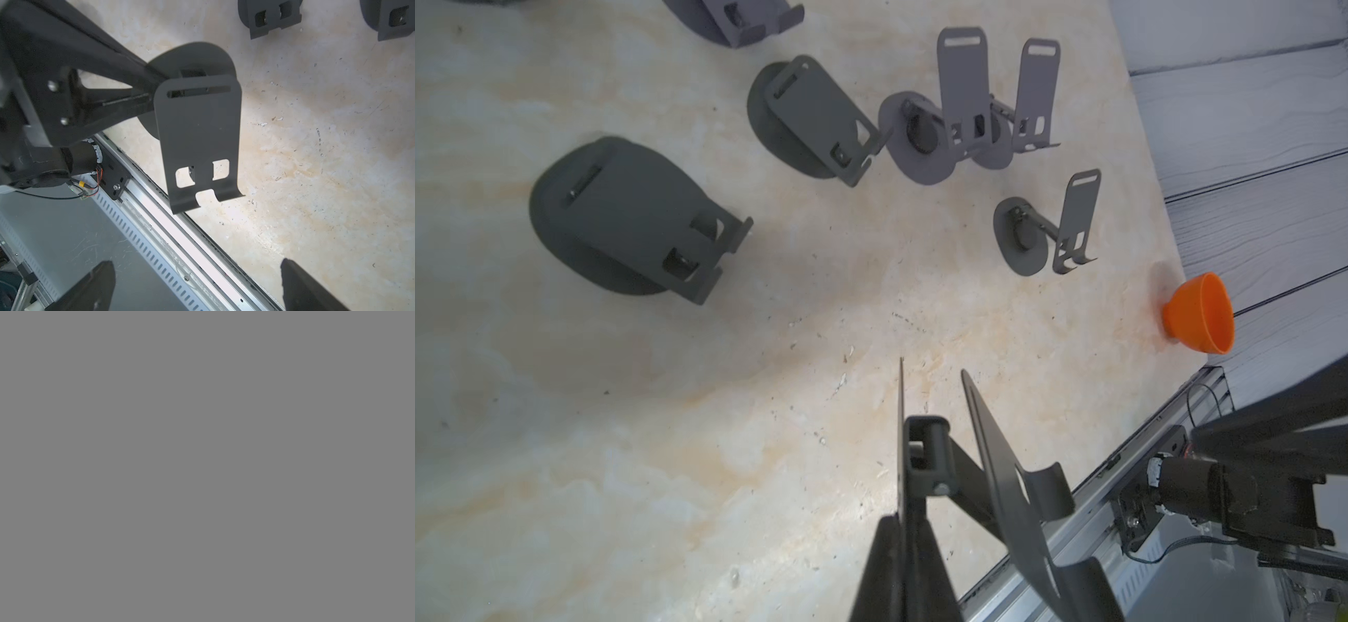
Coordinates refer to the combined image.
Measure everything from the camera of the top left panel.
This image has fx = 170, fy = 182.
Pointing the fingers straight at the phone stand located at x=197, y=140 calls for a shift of 0.1 cm left and 5.0 cm up.
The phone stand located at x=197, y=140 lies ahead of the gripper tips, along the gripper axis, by 4.6 cm.
